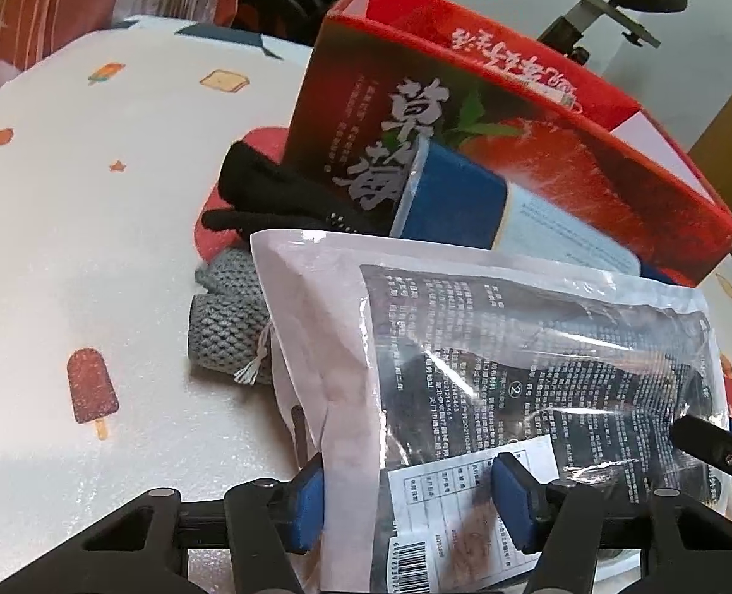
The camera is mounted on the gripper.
Tell me how far it is between the surface at <425, 287> and the surface at <348, 258>. roughly 0.025 m
The surface at <348, 258> is how far from the camera? roughly 0.143 m
Which is at less depth: the surface at <392, 299> or the surface at <244, 366>? the surface at <392, 299>
Work out how far the surface at <425, 287> is from the camera's viewpoint. roughly 0.146 m
Looking at this photo, would you say the surface at <98, 219> is nearer to the camera than the surface at <146, 411>? (yes/no) no
